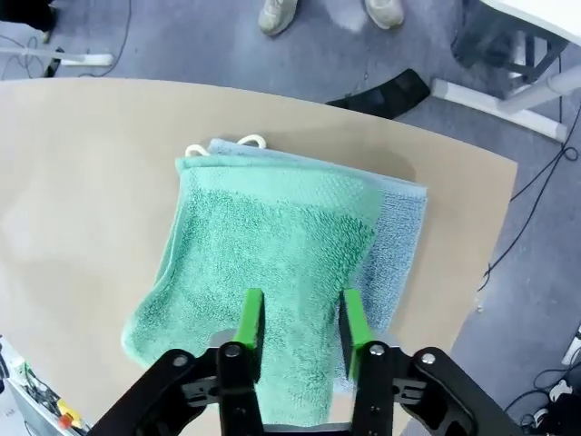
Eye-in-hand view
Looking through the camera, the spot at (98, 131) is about 32 cm away.
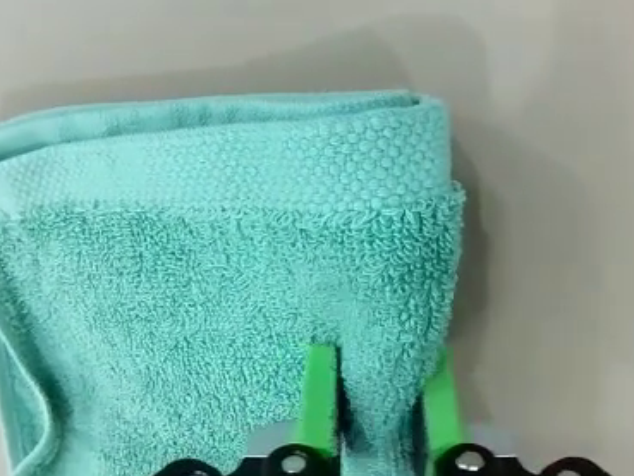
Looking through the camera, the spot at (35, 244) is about 17 cm away.
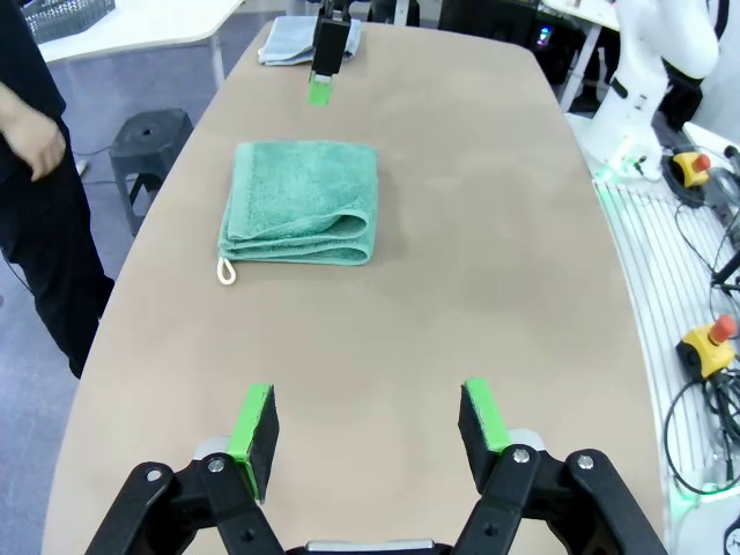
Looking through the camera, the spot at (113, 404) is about 34 cm away.
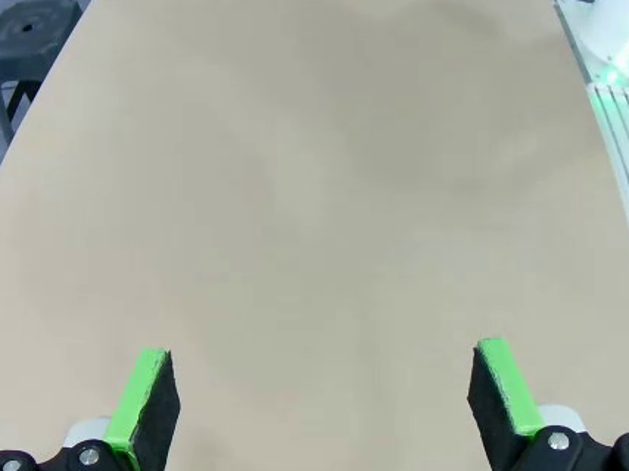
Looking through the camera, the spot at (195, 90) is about 50 cm away.
